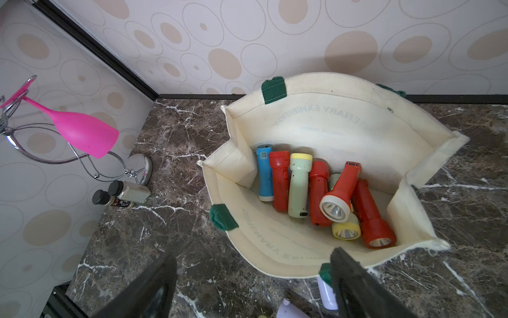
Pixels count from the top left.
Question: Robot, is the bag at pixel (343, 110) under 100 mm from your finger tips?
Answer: no

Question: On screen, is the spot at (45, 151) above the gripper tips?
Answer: yes

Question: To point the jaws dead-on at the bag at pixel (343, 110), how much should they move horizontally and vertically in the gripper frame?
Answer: 140 mm right; 25 mm up

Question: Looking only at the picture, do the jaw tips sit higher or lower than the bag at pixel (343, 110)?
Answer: lower

